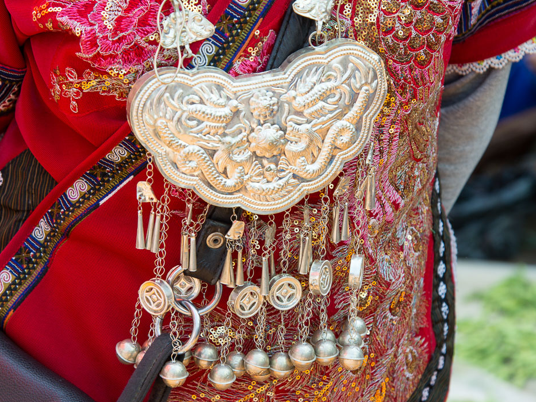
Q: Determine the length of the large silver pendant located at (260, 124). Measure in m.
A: I'd put the large silver pendant located at (260, 124) at 0.165 m.
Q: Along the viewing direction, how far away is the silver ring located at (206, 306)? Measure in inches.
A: The camera is 25.2 in from the silver ring located at (206, 306).
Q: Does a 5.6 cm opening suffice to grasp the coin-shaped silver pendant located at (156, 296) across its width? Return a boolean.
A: True
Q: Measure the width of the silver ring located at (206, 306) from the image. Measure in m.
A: Around 0.036 m across.
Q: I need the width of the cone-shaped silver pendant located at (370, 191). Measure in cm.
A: Approximately 0.7 cm.
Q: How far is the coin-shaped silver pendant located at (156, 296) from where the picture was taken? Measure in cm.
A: 63.4 cm from the camera.
